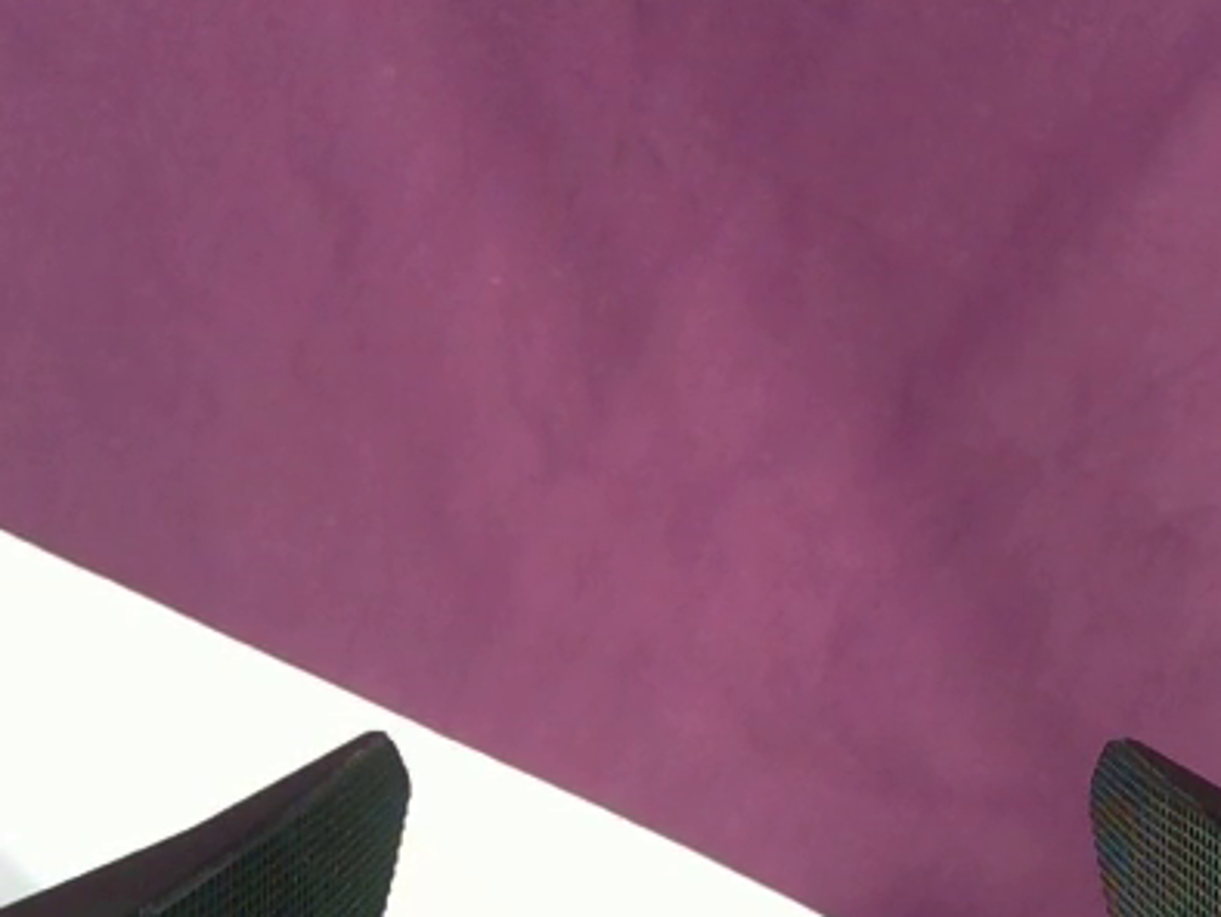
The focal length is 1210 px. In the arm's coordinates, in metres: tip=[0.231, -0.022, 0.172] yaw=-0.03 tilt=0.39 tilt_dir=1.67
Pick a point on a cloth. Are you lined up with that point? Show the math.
Cloth: at (807, 333)
Where the gripper would land: (787, 360)
Offset right in the picture ~ 0.005 m
Offset up in the picture ~ 0.007 m
Picture right, in the arm's axes = (cos(yaw), sin(yaw)) = (cos(-0.03), sin(-0.03)) = (1.000, -0.030)
Picture up, in the arm's axes = (-sin(yaw), cos(yaw)) = (0.030, 1.000)
Move = offset right * picture right + offset up * picture up = 0.005 * (1.000, -0.030) + 0.007 * (0.030, 1.000) = (0.005, 0.007) m
Target = tip + move = (0.231, -0.022) + (0.005, 0.007) = (0.236, -0.015) m
Distance to move = sqrt(0.005**2 + 0.007**2) = 0.009 m
Lined up (within 0.02 m)? 0.009 < 0.02, so yes
